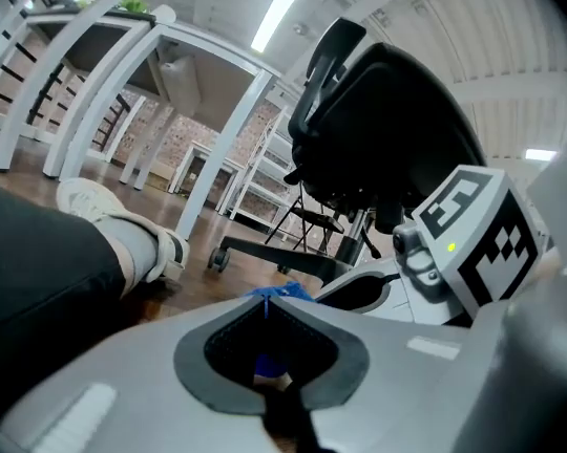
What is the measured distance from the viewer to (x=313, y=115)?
31.9 cm

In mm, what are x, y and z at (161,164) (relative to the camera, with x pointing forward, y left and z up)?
(1493, 1460, 750)

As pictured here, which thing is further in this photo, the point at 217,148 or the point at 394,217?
the point at 217,148

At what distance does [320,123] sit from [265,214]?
276.7 cm

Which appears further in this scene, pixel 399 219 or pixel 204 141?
pixel 204 141

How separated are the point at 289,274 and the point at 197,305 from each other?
0.55 m

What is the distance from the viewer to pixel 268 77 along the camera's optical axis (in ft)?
1.57

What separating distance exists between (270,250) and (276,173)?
2574mm

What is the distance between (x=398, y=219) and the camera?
32.5 cm

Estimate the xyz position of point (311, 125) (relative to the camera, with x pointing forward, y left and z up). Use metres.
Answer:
(0.337, -0.071, 0.240)

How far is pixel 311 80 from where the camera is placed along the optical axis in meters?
0.32

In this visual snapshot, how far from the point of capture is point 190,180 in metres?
2.26

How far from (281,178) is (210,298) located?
2.85m

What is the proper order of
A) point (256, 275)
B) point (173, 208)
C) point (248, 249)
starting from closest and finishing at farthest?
point (248, 249)
point (256, 275)
point (173, 208)

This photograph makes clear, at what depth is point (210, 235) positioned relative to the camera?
75.5 cm

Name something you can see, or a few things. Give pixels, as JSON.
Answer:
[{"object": "cloth", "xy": [276, 290]}]

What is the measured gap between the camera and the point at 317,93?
1.083 ft

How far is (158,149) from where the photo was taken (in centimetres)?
88.4
